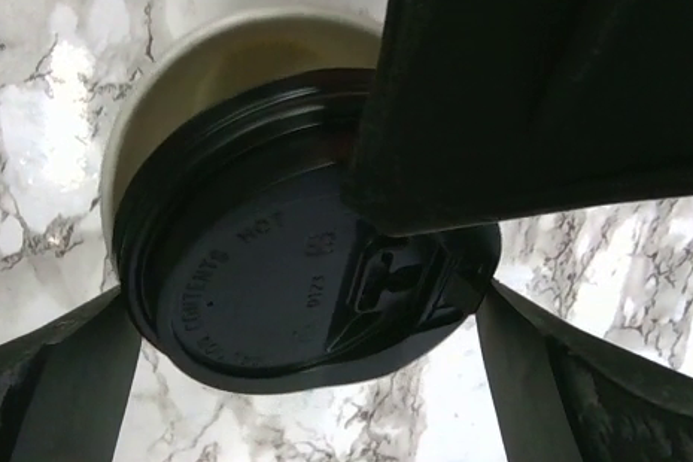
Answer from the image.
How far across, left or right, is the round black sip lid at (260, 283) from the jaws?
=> left: 0.9 cm
